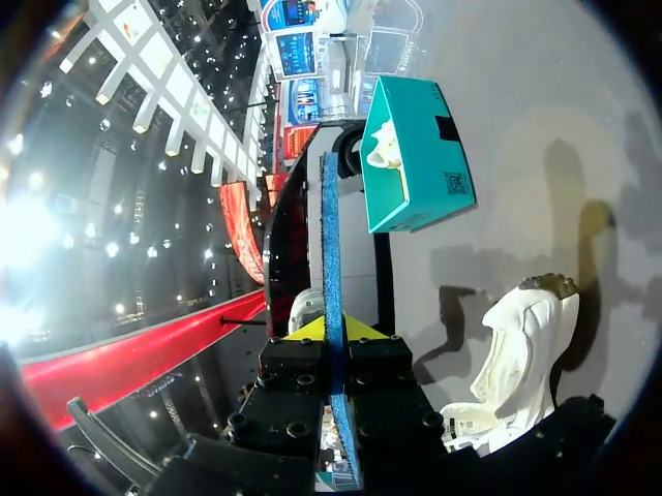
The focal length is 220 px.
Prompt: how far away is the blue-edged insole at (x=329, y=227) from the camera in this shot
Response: ~9.6 cm

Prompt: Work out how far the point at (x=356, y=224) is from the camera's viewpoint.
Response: ~269.2 cm

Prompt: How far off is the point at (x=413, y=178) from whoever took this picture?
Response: ~33.4 cm

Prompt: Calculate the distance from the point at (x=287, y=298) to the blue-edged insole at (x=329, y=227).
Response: ~276.3 cm

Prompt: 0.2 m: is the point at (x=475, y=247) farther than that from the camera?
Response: yes

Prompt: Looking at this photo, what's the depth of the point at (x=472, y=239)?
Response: ~36.1 cm

